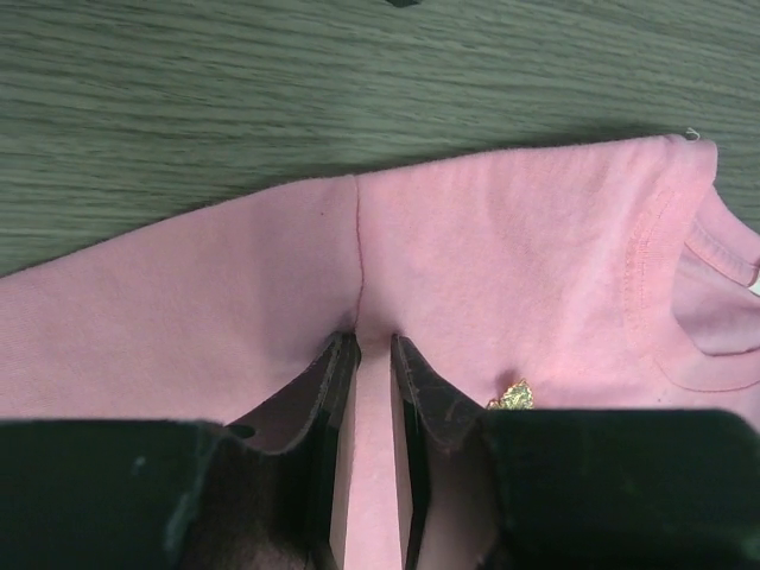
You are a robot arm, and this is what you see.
(1) From fingertips to the cloth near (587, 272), what's the distance in cm? No need to be exact. Just the number.
Solution: 9
(2) Work out how far the gripper fingertips are from the gold brooch. Use cm. No need to be exact. Just the number.
Solution: 7
